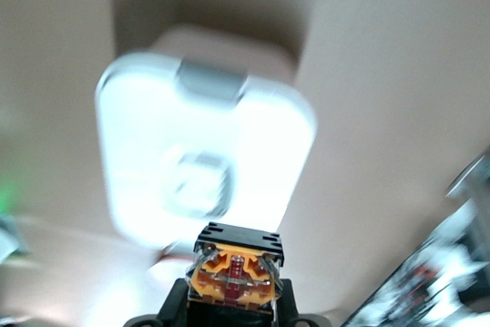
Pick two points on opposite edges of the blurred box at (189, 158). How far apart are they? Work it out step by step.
Actual size ~ 23.9 cm
Edges: (99, 137), (296, 183)
Size in pixels = sqrt((296 - 99)**2 + (183 - 137)**2) = 202 px
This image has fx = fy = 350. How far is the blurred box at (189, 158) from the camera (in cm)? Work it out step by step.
Depth = focal length * actual size / size in pixels = 350 * 23.9 / 202 = 41.4 cm
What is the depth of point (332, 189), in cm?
66.6
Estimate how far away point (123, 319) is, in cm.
124.9
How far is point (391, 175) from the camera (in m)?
0.625
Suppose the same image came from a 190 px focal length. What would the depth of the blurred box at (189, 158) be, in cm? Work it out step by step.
Depth = focal length * actual size / size in pixels = 190 * 23.9 / 202 = 22.5 cm
